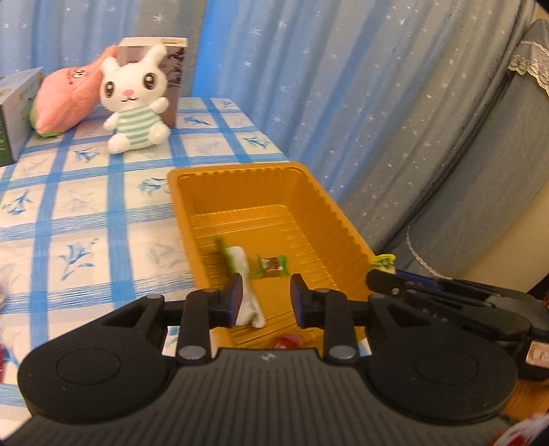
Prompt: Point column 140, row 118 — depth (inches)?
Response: It's about 14.9 in away.

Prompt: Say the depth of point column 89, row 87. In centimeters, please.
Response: That's 36.3 cm.

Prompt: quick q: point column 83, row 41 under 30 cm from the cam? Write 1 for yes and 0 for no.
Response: 0

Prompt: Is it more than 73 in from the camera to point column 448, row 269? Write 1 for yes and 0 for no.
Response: 0

